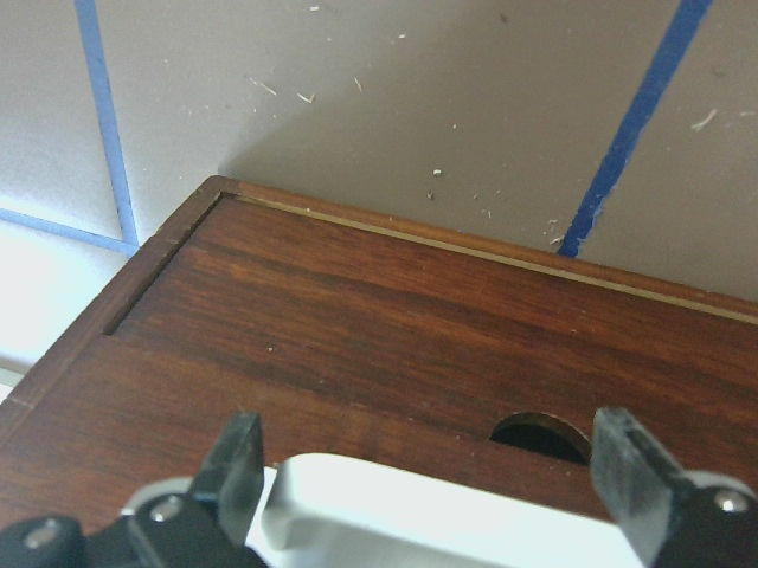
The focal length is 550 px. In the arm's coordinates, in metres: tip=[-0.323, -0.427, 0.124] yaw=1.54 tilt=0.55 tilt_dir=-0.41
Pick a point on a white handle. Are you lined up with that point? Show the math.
White handle: pixel (437, 510)
Where the gripper would land: (428, 416)
Offset right in the image ≈ 0.007 m
Offset up in the image ≈ -0.006 m
Image right, in the arm's axes = (cos(yaw), sin(yaw)) = (cos(1.54), sin(1.54)) = (0.031, 1.000)
Image up, in the arm's axes = (-sin(yaw), cos(yaw)) = (-1.000, 0.031)
Move = offset right × image right + offset up × image up = 0.007 × (0.031, 1.000) + (-0.006) × (-1.000, 0.031) = (0.006, 0.007) m
Target = tip + move = (-0.323, -0.427) + (0.006, 0.007) = (-0.317, -0.420) m
Distance to move = √(0.006² + 0.007²) = 0.009 m
Lined up (within 0.02 m)? 0.009 < 0.02, so yes
